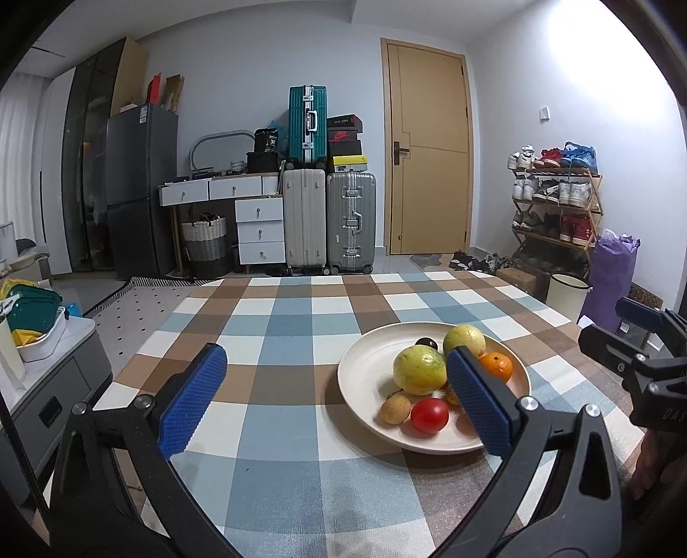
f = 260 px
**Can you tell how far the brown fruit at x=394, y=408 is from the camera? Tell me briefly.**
The brown fruit at x=394, y=408 sits 24.4cm from the camera.

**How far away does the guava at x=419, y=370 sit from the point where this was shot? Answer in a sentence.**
From the look of it, the guava at x=419, y=370 is 27.2cm from the camera.

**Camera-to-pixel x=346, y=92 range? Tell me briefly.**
The camera is separated from pixel x=346, y=92 by 253.2cm.

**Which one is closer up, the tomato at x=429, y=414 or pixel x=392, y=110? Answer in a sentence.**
Comparing the tomato at x=429, y=414 and pixel x=392, y=110, the smaller distance from the camera belongs to the tomato at x=429, y=414.

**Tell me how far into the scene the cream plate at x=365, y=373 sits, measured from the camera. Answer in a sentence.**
The image puts the cream plate at x=365, y=373 at a depth of 33.9cm.

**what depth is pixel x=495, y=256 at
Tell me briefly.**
The camera is separated from pixel x=495, y=256 by 248.0cm.

